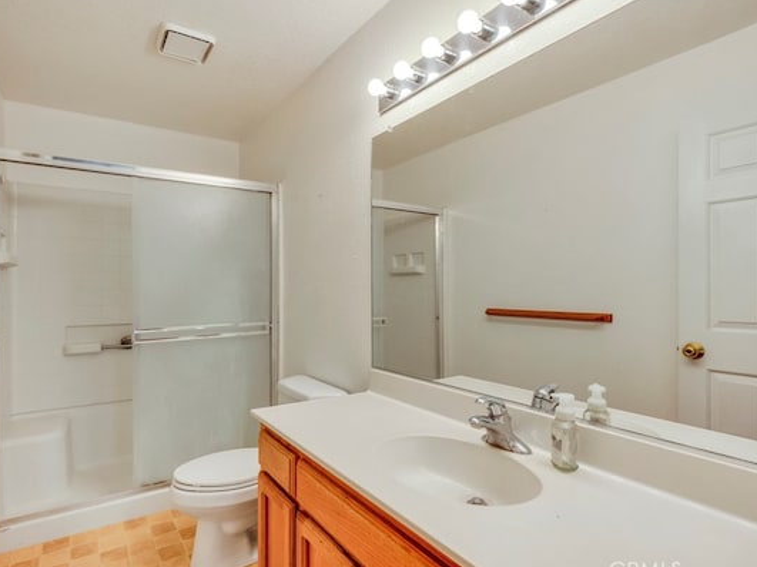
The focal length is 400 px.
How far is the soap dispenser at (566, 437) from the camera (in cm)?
91.0
